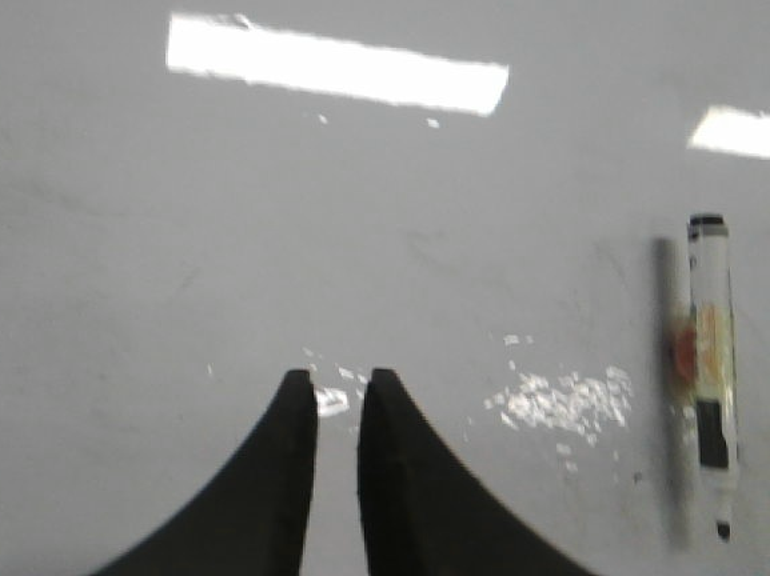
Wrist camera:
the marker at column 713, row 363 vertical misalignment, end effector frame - 0.082 metres down
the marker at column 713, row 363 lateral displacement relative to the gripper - 0.161 metres right
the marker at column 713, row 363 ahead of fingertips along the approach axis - 0.147 metres
